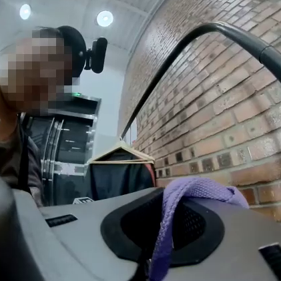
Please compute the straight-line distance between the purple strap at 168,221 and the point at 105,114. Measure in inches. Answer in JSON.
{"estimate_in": 115.6}
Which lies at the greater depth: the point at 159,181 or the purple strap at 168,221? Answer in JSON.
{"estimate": "point at 159,181"}
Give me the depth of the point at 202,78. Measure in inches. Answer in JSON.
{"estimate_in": 13.9}
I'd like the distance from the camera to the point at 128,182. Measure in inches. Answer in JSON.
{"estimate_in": 25.5}
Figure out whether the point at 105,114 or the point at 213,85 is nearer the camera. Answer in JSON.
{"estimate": "point at 213,85"}
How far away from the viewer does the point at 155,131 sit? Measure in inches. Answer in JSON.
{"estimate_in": 28.7}
